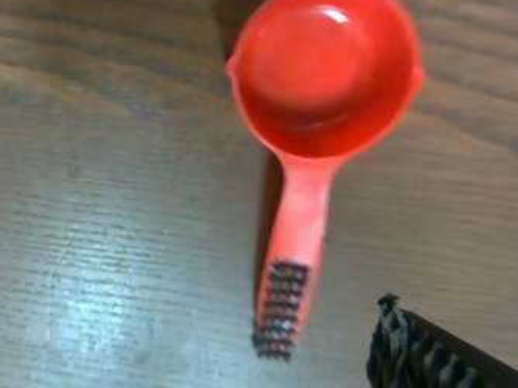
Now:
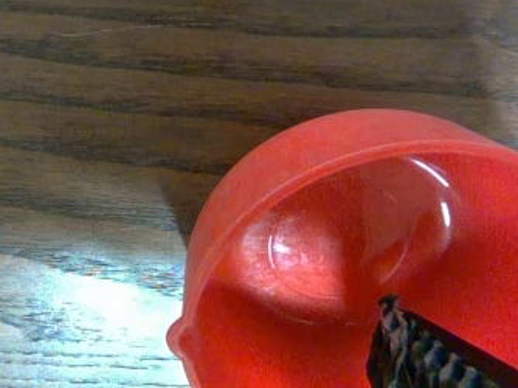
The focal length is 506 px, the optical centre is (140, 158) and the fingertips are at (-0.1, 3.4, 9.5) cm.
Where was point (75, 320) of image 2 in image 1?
[166, 107]
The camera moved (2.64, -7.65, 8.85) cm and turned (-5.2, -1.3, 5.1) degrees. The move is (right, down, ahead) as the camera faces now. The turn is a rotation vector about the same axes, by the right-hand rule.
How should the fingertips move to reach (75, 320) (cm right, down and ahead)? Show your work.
Match in image 1: (166, 107)
Lens distortion: small
With the camera's turn undone = (166, 107) rotated by (5.2, 1.3, -5.1) degrees = (171, 57)
Shift in y = 57 - 320 = -263 px
Pixels from centre = 57 - 158 = -101 px
Depth = (focal length * move down - pixels from centre * move ahead) / shift = (506 * (-7.65) - (-101) * 8.85) / (-263) = (-3870.9 - (-893.85)) / (-263) = -2977.05 / (-263) = 11.3 cm
Right of the camera = (x - centre x) * depth / focal length = (75 - 140) * 11.3 / 506 = -1.5 cm
Down from the camera = (y - centre y) * depth / focal length = (320 - 158) * 11.3 / 506 = 3.6 cm
From the fingertips = (right, down, depth) - fingertips = (-1.5, 3.6, 11.3) - (-0.1, 3.4, 9.5) = (-1.4, 0.2, 1.8) cm
Between the fingers? maybe
